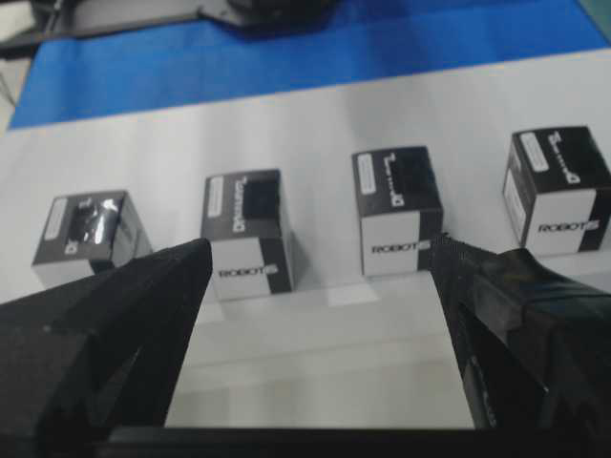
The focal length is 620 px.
the tray at column 320, row 252 distance to camera = 40.9 centimeters
the spot at column 201, row 397 range from camera = 42.9 centimeters
estimated 3D distance, the spot at column 404, row 154 to the spot at column 42, row 114 = 48.1 centimeters
viewer distance to the spot at column 404, row 154 = 38.0 centimeters
depth of the spot at column 101, row 130 = 52.8 centimeters
the spot at column 603, row 273 observed depth = 37.2 centimeters
